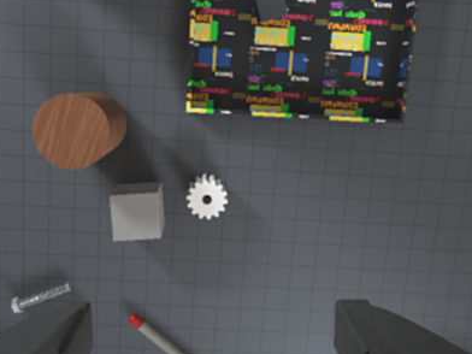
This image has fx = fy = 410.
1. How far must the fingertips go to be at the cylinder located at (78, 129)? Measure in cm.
Approximately 20.1 centimeters.
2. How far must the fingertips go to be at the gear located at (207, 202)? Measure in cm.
Approximately 23.0 centimeters.
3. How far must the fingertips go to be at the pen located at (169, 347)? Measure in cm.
Approximately 29.1 centimeters.
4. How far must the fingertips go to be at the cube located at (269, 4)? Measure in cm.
Approximately 26.6 centimeters.
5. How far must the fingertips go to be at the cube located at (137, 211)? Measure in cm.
Approximately 21.6 centimeters.
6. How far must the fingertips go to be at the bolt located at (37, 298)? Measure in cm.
Approximately 30.1 centimeters.
